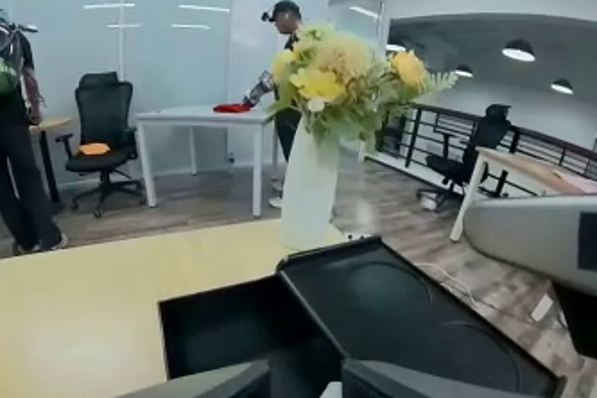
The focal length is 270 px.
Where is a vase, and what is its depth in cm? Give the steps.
Pixel: (314, 164)
Edge pixels: (284, 184), (333, 192)
Size in pixels = sqrt((333 - 284)^2 + (192 - 184)^2) = 50 px
Real size: about 6.2 cm
Depth = focal length * real size / size in pixels = 270 * 6.2 / 50 = 33.5 cm
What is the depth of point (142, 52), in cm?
200.1
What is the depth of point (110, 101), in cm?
176.6
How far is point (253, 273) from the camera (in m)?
0.33
